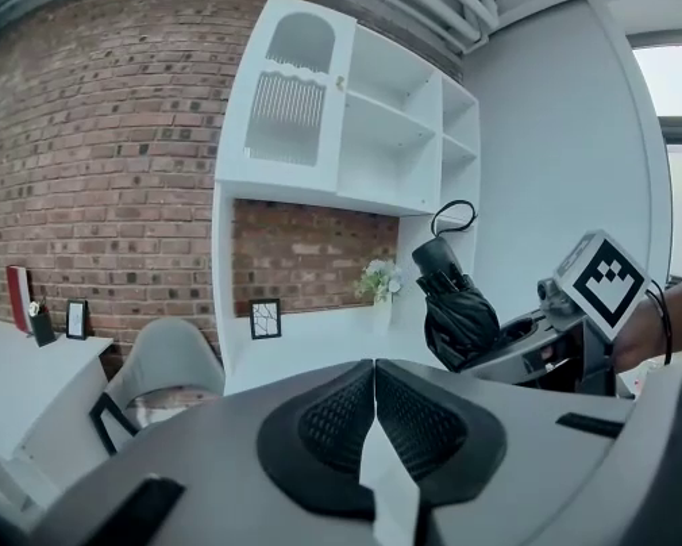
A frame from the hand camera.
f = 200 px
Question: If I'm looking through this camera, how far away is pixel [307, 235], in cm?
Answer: Somewhere near 83.8 centimeters.

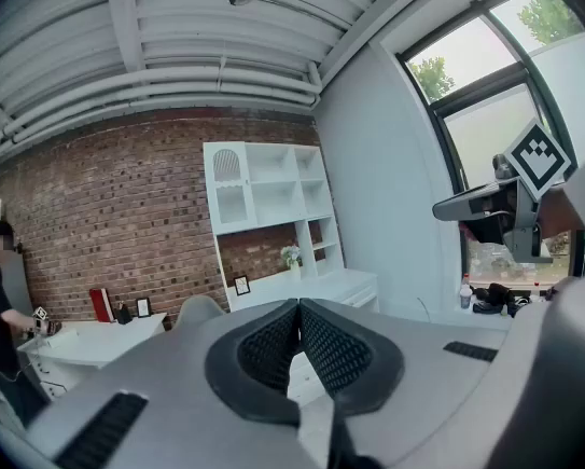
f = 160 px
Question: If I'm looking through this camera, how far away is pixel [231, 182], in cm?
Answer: Somewhere near 103.5 centimeters.

